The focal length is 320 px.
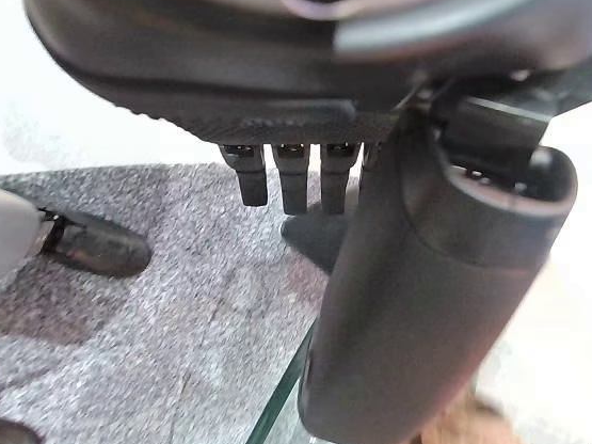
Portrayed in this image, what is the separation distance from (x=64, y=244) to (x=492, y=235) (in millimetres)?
467

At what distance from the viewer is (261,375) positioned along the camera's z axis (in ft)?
1.90

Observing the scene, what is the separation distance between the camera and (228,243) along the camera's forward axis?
0.53 metres

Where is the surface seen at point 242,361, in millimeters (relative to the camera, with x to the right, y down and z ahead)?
(-92, 240, 560)

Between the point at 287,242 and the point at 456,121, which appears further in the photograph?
the point at 287,242

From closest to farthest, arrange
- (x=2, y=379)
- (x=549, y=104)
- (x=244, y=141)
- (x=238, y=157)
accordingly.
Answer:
(x=549, y=104)
(x=244, y=141)
(x=238, y=157)
(x=2, y=379)

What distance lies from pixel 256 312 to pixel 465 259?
53.8 centimetres

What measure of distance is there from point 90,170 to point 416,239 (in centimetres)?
49.7

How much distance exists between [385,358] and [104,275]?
468 mm

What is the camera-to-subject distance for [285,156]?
134mm

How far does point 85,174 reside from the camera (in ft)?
1.47

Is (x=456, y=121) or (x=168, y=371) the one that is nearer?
(x=456, y=121)

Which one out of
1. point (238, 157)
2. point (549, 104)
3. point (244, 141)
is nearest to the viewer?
point (549, 104)

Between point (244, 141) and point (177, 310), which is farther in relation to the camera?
point (177, 310)

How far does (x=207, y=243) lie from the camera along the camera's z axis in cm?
52.0

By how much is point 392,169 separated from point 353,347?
46 mm

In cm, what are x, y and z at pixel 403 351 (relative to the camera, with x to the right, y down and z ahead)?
(2.5, 3.1, 7.5)

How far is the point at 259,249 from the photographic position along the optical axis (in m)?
0.56

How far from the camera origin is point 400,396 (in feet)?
0.28

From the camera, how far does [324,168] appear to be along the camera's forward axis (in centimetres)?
13.9

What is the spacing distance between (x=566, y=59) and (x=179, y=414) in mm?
620

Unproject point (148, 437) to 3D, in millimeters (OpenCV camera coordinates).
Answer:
(-224, 328, 500)

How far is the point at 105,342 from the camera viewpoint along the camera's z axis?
469 mm
